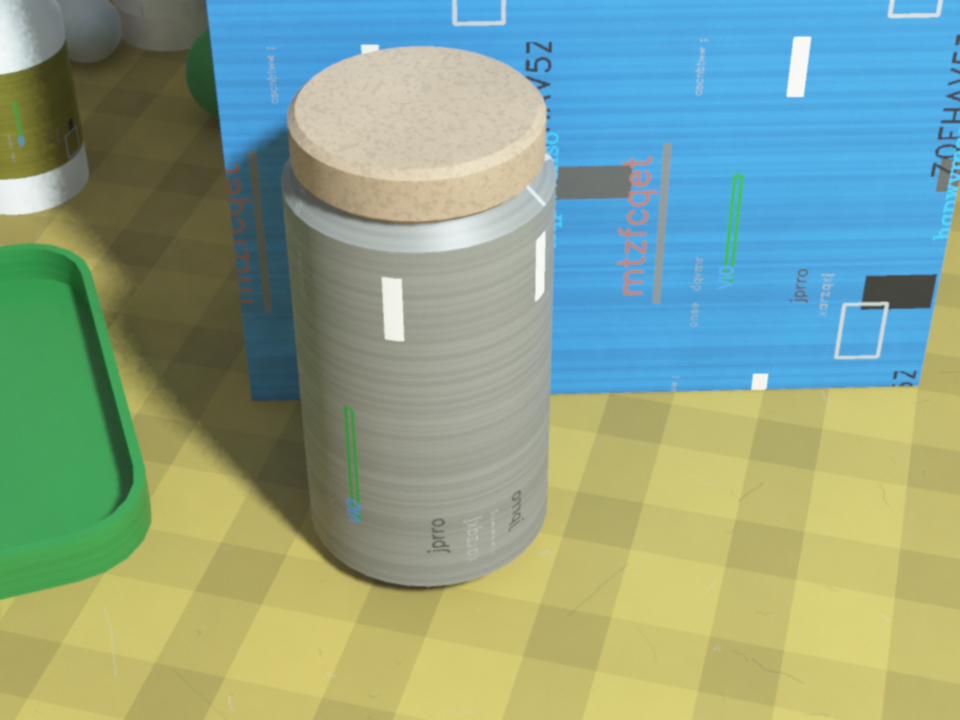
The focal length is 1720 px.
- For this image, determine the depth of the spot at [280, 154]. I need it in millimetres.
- about 488 millimeters
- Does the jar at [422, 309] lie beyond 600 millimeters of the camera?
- no
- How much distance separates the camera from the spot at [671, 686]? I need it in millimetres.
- about 452 millimeters
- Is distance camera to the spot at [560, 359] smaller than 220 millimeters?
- no
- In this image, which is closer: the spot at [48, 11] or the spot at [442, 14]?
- the spot at [442, 14]
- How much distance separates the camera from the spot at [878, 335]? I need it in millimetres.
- about 535 millimeters
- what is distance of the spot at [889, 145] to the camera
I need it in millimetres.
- about 492 millimeters
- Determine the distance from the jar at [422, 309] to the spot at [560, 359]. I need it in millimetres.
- about 130 millimeters
